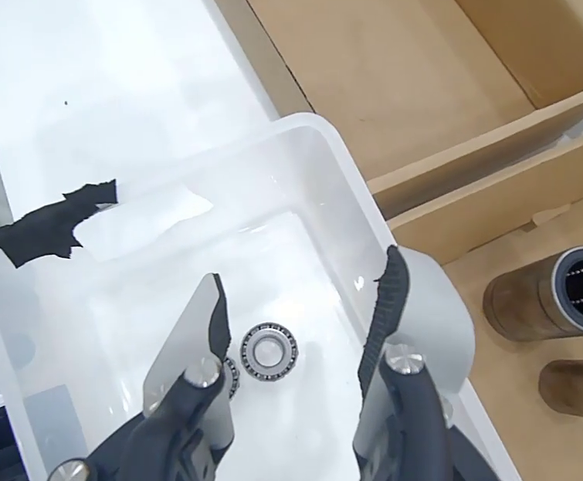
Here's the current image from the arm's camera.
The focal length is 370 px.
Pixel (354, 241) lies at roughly 8.3 inches from the camera.
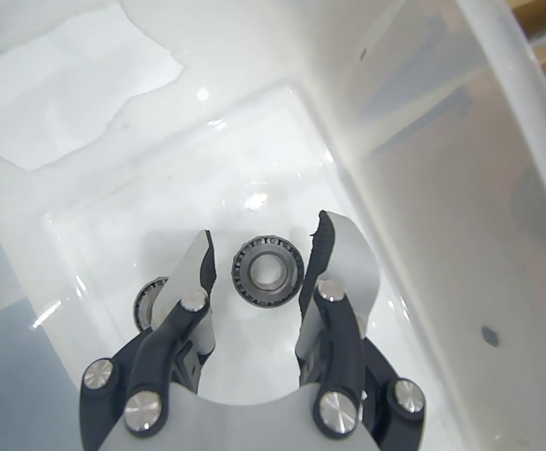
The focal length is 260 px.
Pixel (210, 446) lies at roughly 2.0 inches from the camera.
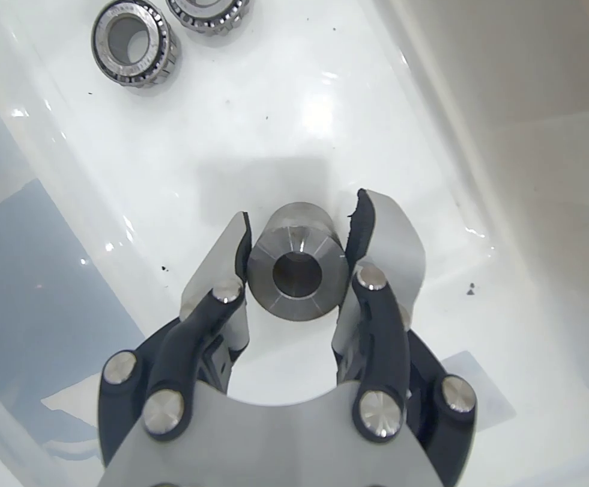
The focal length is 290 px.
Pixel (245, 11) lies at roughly 4.7 inches from the camera.
